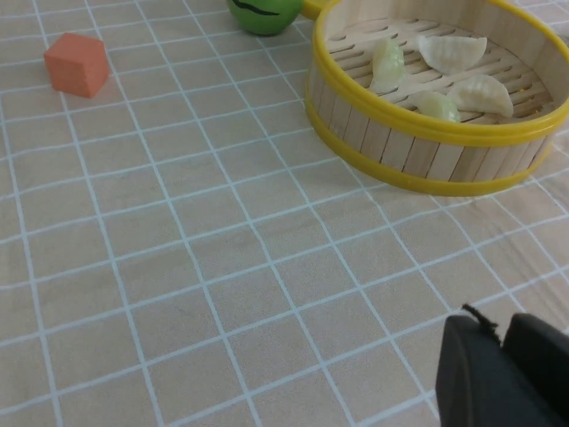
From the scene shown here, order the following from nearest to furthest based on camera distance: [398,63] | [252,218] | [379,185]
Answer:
[252,218], [379,185], [398,63]

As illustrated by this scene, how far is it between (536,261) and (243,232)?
0.211 metres

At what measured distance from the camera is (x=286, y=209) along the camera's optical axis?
15.44 inches

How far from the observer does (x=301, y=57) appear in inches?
20.58

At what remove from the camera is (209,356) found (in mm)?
312

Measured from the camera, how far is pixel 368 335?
1.090 ft

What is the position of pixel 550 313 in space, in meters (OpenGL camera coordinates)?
(0.177, -0.067, -0.357)

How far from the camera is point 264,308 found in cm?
33.6

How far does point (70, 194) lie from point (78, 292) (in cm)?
8.3

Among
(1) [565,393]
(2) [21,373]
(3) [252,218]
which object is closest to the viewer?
(1) [565,393]

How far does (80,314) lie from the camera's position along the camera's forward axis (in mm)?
321

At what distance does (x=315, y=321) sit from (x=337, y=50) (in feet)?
0.851

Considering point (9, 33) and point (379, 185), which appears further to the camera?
point (9, 33)

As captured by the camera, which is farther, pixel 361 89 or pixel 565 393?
pixel 361 89

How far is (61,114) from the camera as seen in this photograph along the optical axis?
17.12 inches

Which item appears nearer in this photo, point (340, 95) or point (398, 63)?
point (340, 95)

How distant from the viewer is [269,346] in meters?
0.320

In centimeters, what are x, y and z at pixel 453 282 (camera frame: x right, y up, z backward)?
(11.5, -4.7, -36.5)

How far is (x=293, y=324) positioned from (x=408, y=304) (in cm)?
7.8

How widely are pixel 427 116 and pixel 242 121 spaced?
0.150 meters

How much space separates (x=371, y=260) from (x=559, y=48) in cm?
25.9

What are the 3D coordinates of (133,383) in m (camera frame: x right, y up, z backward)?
(-0.084, -0.094, -0.297)

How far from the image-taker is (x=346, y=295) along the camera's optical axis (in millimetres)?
349
